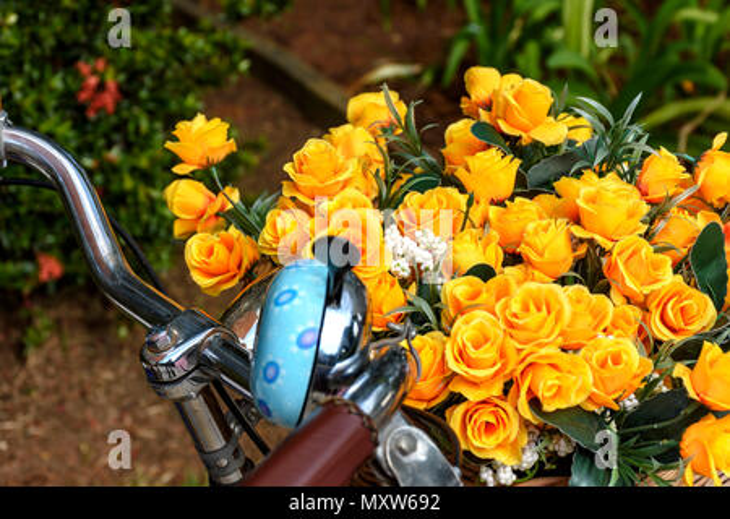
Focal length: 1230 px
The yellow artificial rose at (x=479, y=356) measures 0.050 m across.
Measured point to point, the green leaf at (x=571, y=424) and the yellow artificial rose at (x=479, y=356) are 0.072 m apart.
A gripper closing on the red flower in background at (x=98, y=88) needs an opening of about 0.056 m.
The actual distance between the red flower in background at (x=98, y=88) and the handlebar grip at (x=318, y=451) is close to 1.172 m.
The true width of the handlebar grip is 0.032 m.
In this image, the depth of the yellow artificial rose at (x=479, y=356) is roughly 0.695 m.
